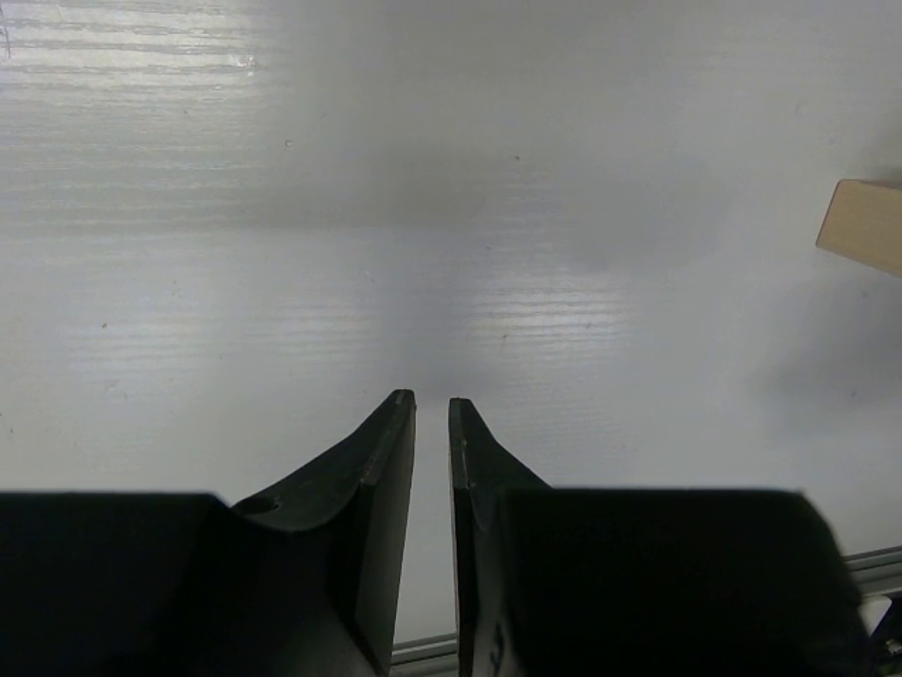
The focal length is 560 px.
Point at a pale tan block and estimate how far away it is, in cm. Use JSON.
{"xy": [863, 227], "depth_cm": 22.5}
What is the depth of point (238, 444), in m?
0.223
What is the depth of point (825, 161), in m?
0.228
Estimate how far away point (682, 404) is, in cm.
27.2
